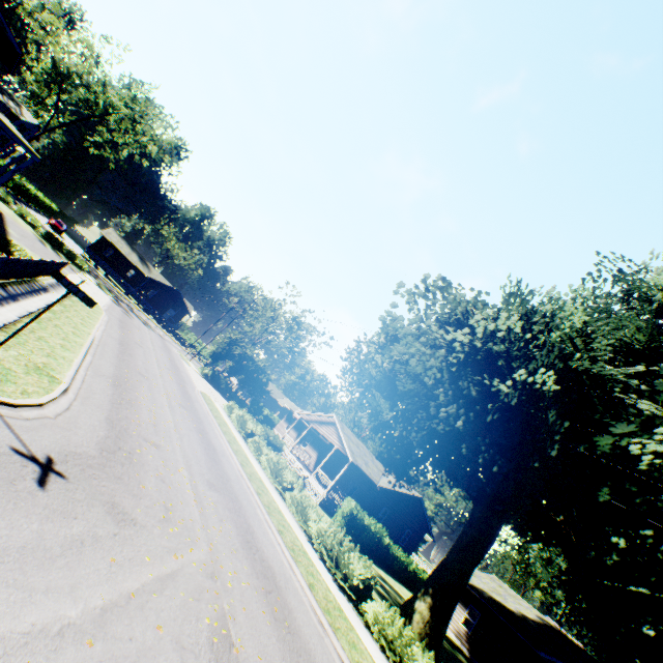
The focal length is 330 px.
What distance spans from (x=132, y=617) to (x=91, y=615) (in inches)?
25.9

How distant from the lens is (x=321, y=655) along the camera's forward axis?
804cm

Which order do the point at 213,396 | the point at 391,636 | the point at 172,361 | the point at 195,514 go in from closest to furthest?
the point at 195,514 → the point at 391,636 → the point at 172,361 → the point at 213,396

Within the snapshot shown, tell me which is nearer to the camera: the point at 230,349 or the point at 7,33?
the point at 7,33

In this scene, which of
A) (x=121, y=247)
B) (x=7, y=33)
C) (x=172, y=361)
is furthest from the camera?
(x=121, y=247)

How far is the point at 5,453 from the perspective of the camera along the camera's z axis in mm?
5434

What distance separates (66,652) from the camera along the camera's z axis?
371 centimetres

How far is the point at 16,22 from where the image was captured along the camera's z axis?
2414 inches

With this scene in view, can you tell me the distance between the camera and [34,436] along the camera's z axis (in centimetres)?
636

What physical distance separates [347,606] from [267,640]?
6670 millimetres

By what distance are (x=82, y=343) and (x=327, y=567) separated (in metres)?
13.9

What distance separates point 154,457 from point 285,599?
5.42 metres

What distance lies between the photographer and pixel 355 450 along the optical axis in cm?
3103

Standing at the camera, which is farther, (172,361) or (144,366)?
(172,361)

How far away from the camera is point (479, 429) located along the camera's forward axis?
54.1ft

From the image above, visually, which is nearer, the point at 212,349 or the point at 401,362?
the point at 401,362

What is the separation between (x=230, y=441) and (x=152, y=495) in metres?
12.7

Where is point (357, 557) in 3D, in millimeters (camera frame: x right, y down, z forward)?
(1117, 9570, 14016)

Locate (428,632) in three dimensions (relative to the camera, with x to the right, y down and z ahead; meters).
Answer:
(4.34, 13.48, 14.85)

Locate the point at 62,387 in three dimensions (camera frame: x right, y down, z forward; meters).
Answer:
(-7.08, 1.49, 8.73)

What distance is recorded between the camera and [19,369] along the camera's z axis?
25.5 ft

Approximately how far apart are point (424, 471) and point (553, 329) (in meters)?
10.4

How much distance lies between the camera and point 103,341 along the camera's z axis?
54.9 feet
